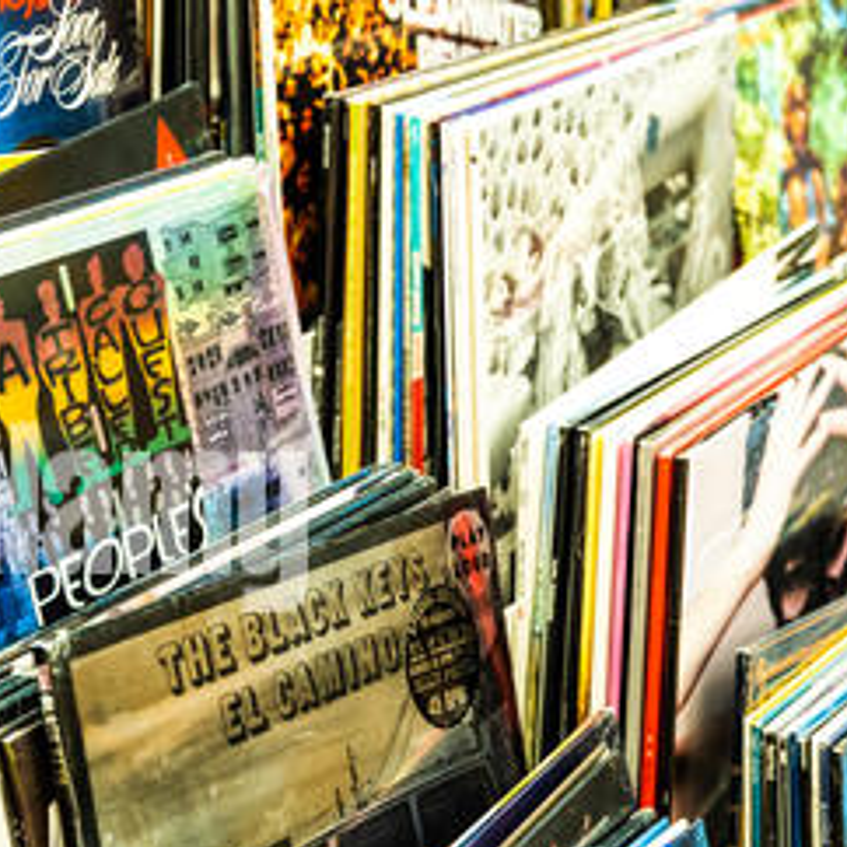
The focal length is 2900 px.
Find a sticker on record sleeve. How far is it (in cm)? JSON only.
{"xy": [442, 656], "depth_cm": 175.6}
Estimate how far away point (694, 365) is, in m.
1.937
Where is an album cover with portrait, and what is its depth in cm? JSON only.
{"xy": [575, 232], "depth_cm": 199.8}
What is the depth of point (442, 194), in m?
1.877
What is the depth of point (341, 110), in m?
1.913
